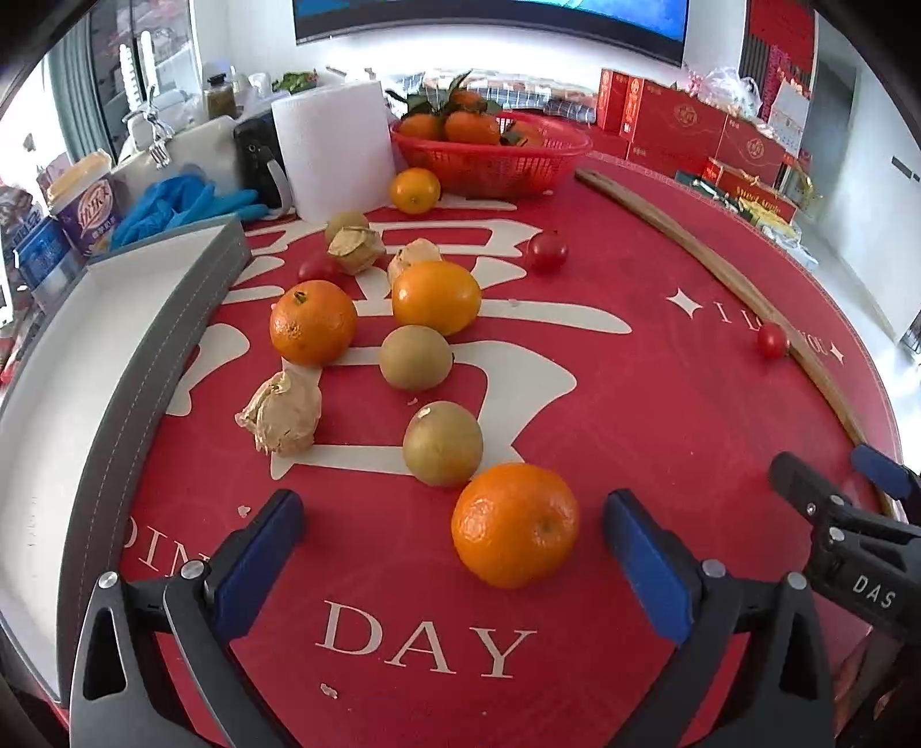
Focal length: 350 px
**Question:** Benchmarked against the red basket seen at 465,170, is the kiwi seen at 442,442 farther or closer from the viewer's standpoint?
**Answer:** closer

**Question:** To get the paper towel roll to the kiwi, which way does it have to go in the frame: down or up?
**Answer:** down

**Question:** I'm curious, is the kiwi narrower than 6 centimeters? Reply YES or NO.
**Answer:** YES

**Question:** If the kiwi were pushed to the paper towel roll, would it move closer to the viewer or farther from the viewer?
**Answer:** farther

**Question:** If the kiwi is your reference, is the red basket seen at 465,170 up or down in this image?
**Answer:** up

